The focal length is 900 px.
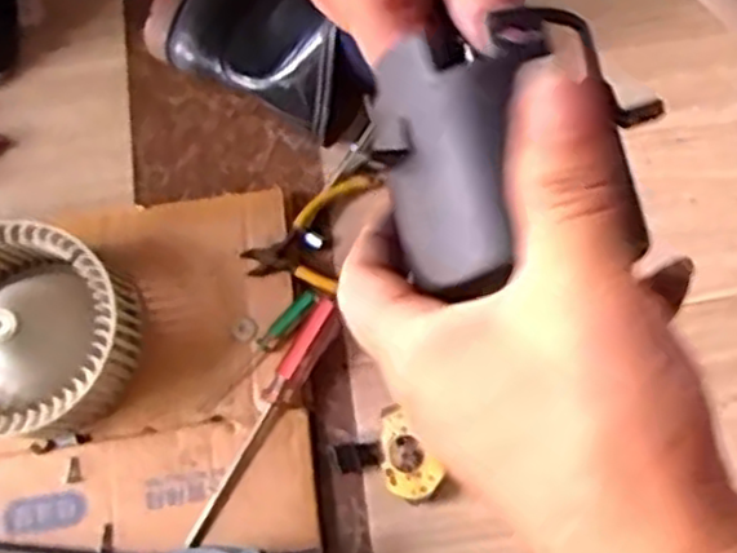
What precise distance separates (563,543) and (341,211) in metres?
0.552

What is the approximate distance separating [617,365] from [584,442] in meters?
0.018

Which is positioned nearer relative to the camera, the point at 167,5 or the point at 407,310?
the point at 407,310

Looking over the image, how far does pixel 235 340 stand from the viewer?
70.6cm

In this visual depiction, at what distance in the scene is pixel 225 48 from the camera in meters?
0.722

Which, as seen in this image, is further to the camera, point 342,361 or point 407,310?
point 342,361

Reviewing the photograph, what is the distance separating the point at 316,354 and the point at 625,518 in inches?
19.69

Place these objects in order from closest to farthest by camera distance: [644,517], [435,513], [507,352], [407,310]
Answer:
[644,517] → [507,352] → [407,310] → [435,513]

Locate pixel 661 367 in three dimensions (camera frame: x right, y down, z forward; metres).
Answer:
(0.062, 0.019, 0.184)

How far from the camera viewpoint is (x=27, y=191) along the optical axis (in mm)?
779

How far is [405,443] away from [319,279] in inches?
5.37

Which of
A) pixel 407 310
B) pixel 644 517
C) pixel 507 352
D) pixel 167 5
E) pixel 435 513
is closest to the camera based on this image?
pixel 644 517

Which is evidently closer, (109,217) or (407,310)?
(407,310)

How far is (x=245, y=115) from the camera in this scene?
770mm

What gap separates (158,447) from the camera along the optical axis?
0.685 meters

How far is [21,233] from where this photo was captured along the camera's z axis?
668 mm

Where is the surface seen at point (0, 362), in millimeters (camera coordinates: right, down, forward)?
(-238, 57, 653)

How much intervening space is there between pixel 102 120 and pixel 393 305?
2.035 ft

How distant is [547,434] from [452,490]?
47.8cm

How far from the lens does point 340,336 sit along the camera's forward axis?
0.695m

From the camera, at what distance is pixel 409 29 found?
26.5 cm

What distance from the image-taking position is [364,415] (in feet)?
2.224

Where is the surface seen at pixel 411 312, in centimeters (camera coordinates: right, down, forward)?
(1.2, 0.9, 23.2)
